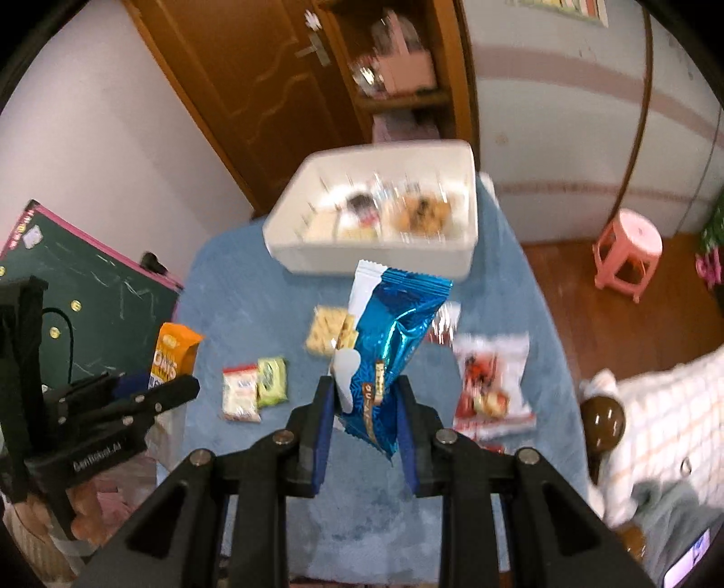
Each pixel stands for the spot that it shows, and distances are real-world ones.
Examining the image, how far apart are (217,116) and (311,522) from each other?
1780 millimetres

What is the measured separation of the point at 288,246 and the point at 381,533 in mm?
398

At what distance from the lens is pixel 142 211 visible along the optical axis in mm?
856

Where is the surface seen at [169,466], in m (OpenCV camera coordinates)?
(-0.149, 0.120, 0.147)

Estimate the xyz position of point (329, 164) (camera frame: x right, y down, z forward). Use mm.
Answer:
(-70, -296, 507)

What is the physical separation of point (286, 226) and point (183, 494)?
45.8cm

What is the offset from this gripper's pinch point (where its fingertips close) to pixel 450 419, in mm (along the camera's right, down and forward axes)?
(98, 88, 157)

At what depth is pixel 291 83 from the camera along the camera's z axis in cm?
101.4

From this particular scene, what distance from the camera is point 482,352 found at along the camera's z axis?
273 millimetres

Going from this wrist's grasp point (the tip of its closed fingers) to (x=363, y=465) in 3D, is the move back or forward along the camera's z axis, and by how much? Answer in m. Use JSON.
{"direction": "forward", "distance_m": 0.159}

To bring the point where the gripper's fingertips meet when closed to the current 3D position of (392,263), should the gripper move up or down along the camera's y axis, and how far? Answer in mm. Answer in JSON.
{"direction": "up", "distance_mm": 99}

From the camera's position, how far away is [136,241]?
83.5cm

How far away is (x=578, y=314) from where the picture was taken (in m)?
0.907

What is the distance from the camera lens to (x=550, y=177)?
792mm

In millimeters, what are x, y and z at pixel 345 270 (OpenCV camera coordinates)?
(-28, -60, 417)

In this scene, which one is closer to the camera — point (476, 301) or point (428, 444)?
point (428, 444)

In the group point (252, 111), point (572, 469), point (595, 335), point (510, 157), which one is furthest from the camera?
point (252, 111)

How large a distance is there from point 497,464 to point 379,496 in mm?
261

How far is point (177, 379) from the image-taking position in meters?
0.155

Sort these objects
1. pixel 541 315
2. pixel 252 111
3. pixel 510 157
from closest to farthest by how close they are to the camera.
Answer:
pixel 541 315 → pixel 510 157 → pixel 252 111

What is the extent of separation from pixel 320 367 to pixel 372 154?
394 mm

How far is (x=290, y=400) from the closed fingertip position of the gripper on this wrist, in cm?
25.8

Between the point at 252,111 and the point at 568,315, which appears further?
the point at 252,111

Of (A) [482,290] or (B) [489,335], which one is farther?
(A) [482,290]

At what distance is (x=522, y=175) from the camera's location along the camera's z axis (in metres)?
0.810

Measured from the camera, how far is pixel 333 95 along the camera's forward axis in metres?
1.095

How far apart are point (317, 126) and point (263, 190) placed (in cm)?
59.0
